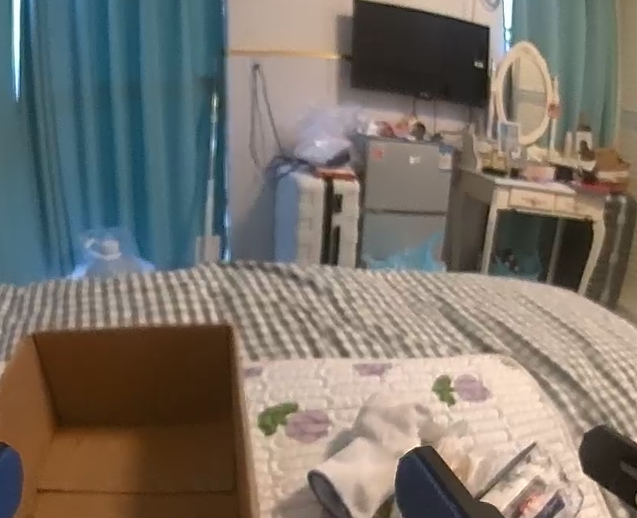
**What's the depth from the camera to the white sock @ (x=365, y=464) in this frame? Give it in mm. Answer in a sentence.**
The z-distance from the camera to the white sock @ (x=365, y=464) is 363 millimetres.

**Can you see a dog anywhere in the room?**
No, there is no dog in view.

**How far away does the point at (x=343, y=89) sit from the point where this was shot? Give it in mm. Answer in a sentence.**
From where the picture was taken, the point at (x=343, y=89) is about 2162 millimetres away.

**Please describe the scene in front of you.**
I'm looking across a bed with a checked cover and a white quilted pad with purple flowers, where an open cardboard box sits near some white fabric and clear plastic packaging. Behind the bed are a small grey fridge, a pale suitcase and a white dressing table with an oval mirror. A dark TV hangs on the wall, and there are blue-green curtains at both sides of the room.

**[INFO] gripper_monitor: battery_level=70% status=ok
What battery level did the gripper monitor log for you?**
The logged battery level is 70%.

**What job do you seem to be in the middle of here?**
Packing items into a box

